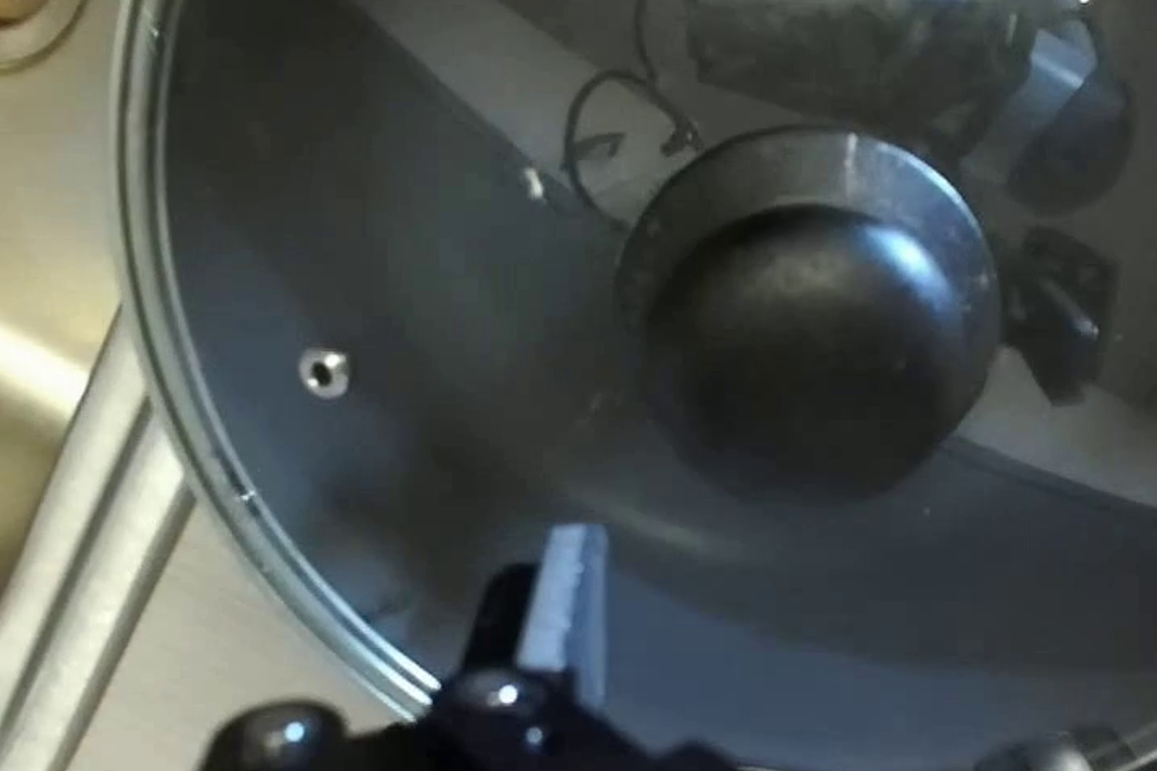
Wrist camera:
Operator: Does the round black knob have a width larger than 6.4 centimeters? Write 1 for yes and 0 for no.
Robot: 0
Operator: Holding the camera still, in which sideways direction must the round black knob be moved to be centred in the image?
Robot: left
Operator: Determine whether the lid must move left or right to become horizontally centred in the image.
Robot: left
